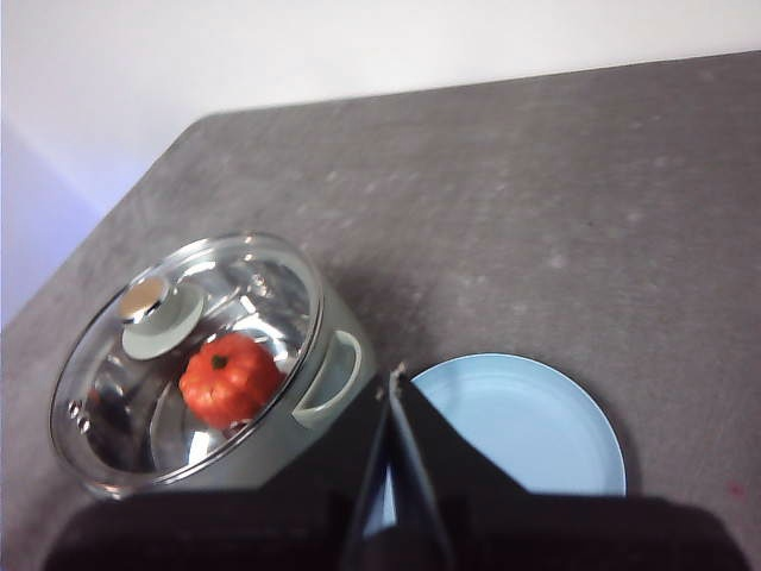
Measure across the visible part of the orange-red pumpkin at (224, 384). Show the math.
True size ≈ 7.4 cm
Endpoints: (195, 414), (262, 347)
Size in pixels = √((262 - 195)² + (414 - 347)²) = 95 px
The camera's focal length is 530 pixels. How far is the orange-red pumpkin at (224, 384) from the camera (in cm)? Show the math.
Depth = focal length × true size / size in pixels = 530 × 7.4 / 95 = 41.3 cm
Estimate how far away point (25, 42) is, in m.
1.058
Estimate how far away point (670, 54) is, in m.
0.661
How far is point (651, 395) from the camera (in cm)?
41.3
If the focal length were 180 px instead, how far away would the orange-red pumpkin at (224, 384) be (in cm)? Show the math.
Depth = focal length × true size / size in pixels = 180 × 7.4 / 95 = 14.0 cm
